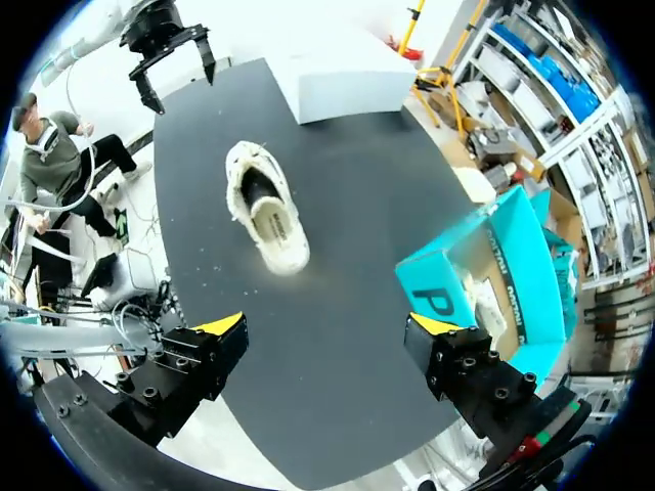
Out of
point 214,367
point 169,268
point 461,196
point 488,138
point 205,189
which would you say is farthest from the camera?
point 488,138

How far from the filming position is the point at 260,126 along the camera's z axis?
0.431 meters

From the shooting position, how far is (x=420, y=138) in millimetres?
478

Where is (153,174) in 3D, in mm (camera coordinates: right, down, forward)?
(-1266, -492, 1122)

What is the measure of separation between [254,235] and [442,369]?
29.9 cm

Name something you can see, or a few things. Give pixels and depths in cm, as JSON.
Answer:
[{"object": "shoe", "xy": [264, 205], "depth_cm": 30.9}, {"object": "shoebox", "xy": [491, 266], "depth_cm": 40.5}]

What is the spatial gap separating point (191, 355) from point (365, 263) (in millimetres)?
340

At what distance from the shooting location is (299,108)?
397mm

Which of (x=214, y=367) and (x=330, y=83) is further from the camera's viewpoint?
(x=330, y=83)

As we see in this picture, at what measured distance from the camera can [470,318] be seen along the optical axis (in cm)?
22.1

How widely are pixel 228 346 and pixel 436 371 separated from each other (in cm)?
9.0

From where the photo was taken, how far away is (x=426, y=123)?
5.214 feet

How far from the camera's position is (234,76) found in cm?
47.8

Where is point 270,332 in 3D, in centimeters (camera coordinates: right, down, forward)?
(-9.7, 15.1, 33.1)

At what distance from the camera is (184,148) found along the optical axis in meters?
0.398

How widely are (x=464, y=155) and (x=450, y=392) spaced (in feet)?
5.930

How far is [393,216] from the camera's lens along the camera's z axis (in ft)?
1.344

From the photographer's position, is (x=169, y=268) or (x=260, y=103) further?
(x=260, y=103)
